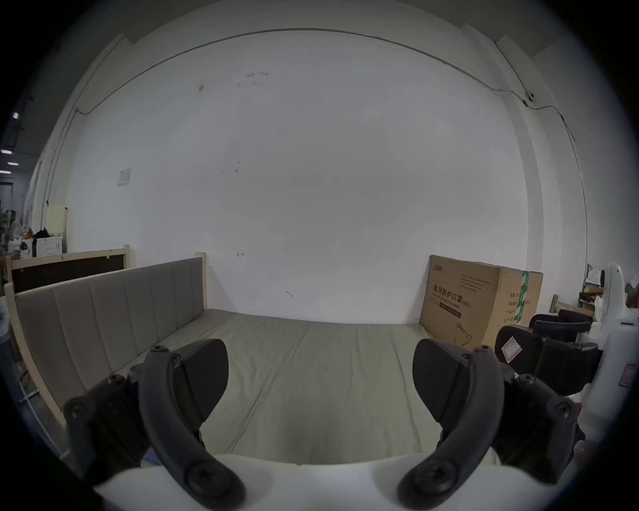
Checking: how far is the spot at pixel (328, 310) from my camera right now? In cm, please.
Close to 115.7 cm.

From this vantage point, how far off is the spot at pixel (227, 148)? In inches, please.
41.4 in or so.

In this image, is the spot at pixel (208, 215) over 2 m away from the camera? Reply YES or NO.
NO

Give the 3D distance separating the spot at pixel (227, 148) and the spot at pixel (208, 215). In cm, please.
Somewhere around 47.2 cm.

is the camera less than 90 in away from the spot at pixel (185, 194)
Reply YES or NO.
YES

